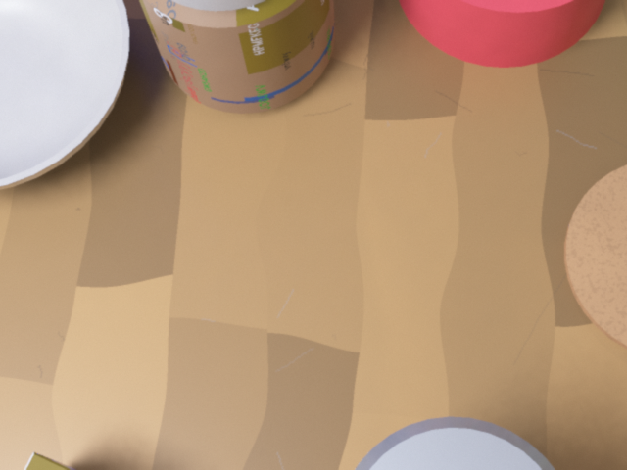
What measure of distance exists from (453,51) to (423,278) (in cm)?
10.9

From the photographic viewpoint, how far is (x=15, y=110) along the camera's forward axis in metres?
0.476

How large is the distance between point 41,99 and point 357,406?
0.668 ft

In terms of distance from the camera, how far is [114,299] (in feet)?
1.467

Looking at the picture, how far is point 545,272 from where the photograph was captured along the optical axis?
0.440 m

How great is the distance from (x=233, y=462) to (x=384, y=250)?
0.111 meters

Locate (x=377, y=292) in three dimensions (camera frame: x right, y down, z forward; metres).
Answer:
(0.028, 0.025, 0.442)

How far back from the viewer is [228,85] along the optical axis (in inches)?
17.38

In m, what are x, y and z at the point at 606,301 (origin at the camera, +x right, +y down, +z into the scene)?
(0.124, 0.028, 0.431)

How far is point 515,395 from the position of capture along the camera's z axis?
1.391 ft

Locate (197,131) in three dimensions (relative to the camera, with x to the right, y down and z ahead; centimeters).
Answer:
(-5.3, -4.8, 47.1)

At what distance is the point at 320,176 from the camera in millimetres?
461

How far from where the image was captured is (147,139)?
0.472m

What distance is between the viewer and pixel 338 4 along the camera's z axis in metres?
0.490

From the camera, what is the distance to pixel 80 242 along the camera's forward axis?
45.7 cm

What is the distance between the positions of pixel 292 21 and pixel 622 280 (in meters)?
0.176
